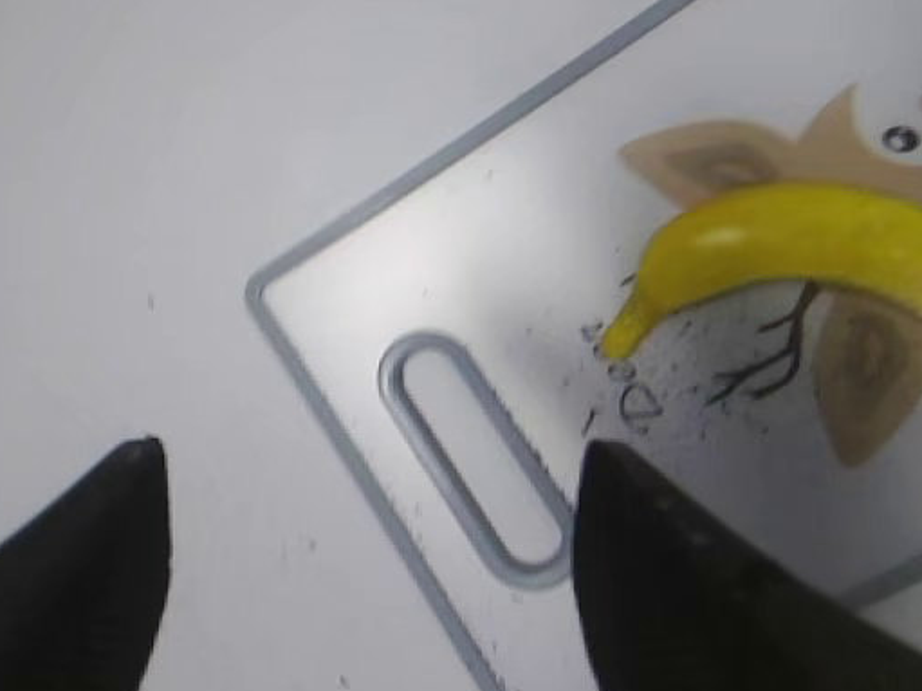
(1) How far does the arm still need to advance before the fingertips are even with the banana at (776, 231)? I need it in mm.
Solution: 182 millimetres.
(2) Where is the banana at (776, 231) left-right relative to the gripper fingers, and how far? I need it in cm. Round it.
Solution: 14 centimetres right.
